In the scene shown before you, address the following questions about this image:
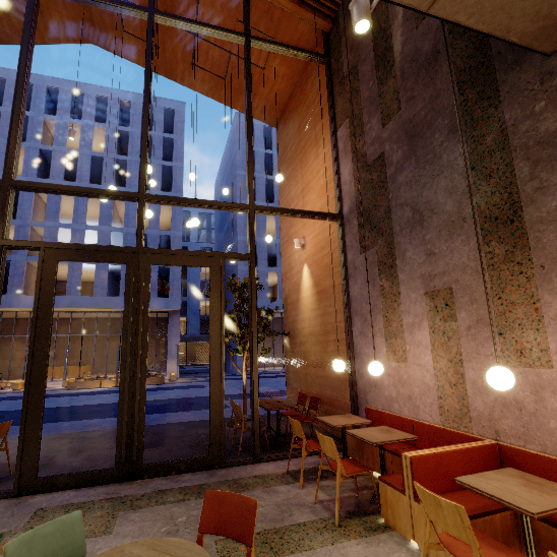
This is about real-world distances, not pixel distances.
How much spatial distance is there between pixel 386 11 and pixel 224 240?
34.6 meters

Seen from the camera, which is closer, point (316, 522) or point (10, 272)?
point (316, 522)

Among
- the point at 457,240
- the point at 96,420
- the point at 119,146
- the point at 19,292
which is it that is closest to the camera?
the point at 457,240

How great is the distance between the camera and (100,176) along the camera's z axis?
32.4 m

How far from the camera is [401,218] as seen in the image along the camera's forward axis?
5.24 m

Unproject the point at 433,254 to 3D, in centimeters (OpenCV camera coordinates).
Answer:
(216, -33, 460)

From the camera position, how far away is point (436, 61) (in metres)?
4.70

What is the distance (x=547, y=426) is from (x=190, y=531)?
3.75 m

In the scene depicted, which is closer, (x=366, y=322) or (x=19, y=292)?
(x=366, y=322)

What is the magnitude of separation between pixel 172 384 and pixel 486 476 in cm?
2291

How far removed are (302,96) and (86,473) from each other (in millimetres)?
10033

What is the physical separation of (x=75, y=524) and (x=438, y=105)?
19.5 ft

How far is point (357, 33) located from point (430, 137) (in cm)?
237

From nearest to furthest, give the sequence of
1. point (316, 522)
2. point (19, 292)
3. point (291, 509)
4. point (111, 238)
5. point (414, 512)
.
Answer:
point (414, 512) < point (316, 522) < point (291, 509) < point (19, 292) < point (111, 238)

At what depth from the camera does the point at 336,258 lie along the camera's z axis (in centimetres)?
719

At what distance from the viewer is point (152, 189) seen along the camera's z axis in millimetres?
30046

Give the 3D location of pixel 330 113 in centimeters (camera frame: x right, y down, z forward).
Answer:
(120, -380, 760)

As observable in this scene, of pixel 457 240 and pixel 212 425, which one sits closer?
pixel 457 240

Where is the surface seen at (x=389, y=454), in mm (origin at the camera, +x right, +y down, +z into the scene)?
(1545, 2455, 4518)

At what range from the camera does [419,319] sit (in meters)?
4.80

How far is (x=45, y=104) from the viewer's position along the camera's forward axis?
1132 inches

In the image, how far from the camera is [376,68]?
6064mm

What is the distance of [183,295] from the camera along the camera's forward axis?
60139mm
